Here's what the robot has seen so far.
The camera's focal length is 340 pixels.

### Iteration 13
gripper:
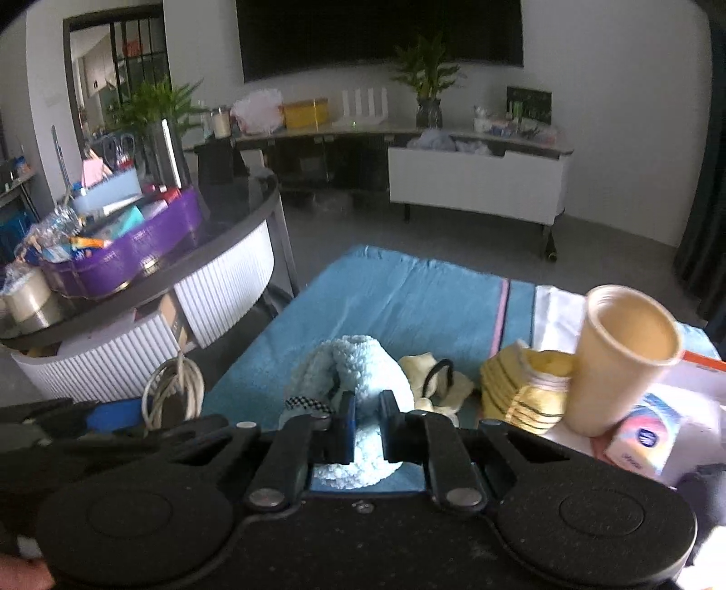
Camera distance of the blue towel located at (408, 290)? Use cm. 38.7 cm.
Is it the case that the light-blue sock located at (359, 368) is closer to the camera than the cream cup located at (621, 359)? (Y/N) Y.
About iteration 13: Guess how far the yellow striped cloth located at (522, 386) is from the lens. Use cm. 20.5 cm.

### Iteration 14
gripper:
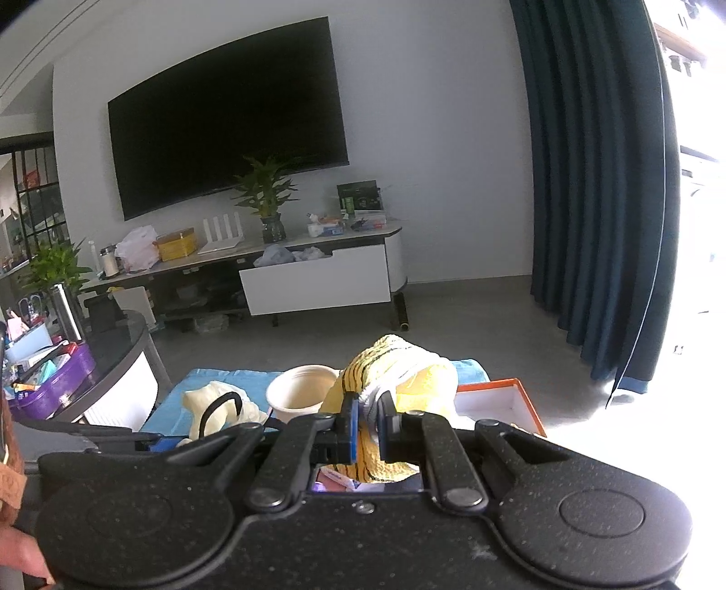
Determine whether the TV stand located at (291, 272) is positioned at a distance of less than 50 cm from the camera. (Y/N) N.
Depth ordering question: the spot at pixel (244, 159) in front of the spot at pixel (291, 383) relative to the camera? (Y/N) N.
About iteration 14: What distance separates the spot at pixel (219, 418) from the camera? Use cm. 20.8 cm.
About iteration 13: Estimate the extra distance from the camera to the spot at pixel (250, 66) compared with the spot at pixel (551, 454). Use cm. 121.3 cm.
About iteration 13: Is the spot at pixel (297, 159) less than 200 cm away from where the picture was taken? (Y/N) Y.
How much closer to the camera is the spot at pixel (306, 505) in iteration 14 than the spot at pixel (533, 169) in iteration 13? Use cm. 81.2 cm.
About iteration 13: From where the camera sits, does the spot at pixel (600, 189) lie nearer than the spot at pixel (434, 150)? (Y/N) N.
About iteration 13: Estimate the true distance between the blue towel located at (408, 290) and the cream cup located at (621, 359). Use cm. 25.7 cm.
